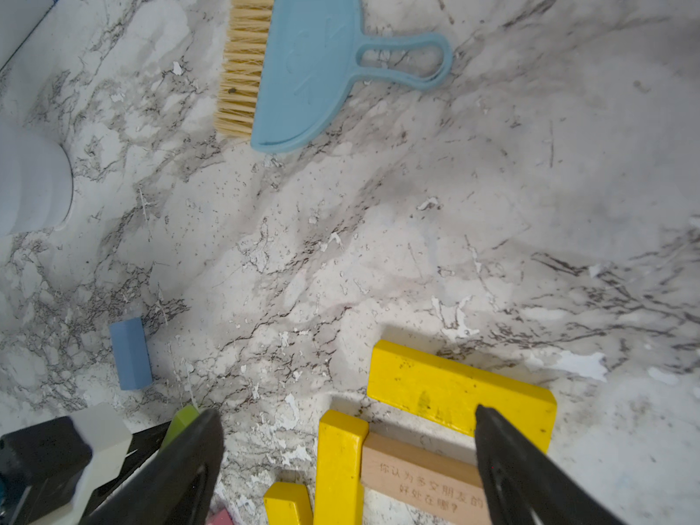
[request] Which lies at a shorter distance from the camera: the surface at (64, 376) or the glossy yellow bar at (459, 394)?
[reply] glossy yellow bar at (459, 394)
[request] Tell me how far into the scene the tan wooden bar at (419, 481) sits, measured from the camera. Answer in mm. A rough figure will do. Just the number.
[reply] 169
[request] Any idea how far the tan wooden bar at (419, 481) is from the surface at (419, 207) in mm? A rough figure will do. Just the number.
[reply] 146
